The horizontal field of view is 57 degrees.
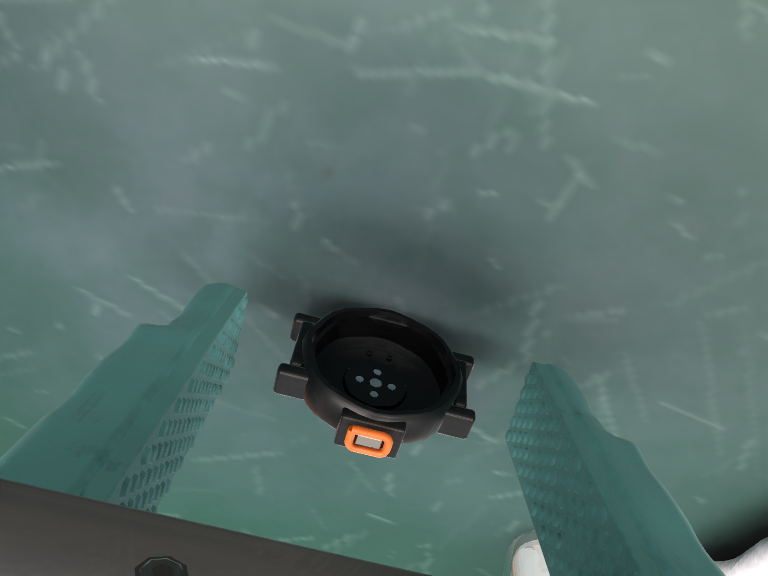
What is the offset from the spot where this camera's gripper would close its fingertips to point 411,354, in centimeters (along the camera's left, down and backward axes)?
(-0.9, -0.1, -2.0)

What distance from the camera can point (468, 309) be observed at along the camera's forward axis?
0.20m

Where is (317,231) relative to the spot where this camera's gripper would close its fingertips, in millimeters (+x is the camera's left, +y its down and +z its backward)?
(17, -36, -7)

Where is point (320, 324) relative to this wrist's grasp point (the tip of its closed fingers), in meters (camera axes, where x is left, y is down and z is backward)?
(0.016, -0.011, -0.006)

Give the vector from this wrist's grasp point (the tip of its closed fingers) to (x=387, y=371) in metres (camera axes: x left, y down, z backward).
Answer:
(-0.002, 0.003, -0.013)

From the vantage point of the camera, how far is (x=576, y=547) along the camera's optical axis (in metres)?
0.13

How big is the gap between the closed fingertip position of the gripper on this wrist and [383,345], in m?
0.02

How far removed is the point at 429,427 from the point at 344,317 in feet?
0.14

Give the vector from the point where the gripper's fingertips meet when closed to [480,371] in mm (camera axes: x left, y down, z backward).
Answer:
(-30, 5, -30)

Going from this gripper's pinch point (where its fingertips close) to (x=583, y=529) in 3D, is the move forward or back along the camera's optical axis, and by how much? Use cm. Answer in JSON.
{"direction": "back", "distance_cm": 5.8}

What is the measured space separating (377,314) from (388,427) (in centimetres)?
4.3

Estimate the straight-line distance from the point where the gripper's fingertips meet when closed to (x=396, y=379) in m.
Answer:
0.01

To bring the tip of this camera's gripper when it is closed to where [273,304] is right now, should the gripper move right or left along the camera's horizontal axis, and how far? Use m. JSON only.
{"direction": "left", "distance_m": 0.032}

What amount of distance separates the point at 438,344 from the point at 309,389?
0.04 meters

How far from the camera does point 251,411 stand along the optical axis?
0.764ft

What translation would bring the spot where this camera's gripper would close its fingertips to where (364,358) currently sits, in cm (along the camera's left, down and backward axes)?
(0.5, -0.1, -1.6)

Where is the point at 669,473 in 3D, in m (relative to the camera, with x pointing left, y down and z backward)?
(-0.094, 0.061, -0.232)

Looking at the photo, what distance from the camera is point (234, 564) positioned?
67 mm

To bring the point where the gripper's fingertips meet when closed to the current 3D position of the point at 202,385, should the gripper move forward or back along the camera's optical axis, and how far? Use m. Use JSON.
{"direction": "back", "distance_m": 0.046}

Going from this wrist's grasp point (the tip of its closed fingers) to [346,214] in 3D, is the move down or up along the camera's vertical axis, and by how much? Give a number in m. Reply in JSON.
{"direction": "up", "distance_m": 0.040}
